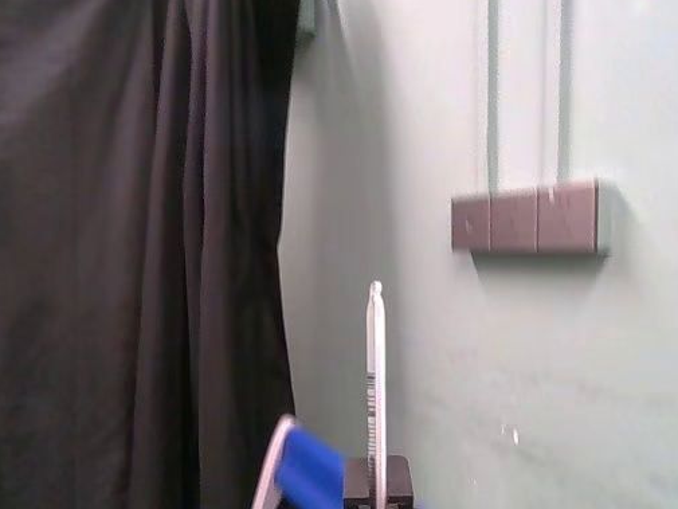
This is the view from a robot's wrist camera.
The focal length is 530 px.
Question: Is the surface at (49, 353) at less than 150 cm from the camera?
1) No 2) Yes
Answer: 2) Yes

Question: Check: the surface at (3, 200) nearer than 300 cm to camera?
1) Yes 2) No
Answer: 1) Yes

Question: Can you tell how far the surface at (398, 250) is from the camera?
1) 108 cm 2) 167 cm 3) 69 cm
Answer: 1) 108 cm

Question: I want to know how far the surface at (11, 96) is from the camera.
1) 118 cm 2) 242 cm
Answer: 1) 118 cm

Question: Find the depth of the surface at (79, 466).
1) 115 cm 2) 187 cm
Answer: 1) 115 cm

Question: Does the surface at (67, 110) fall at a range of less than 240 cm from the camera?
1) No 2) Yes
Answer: 2) Yes

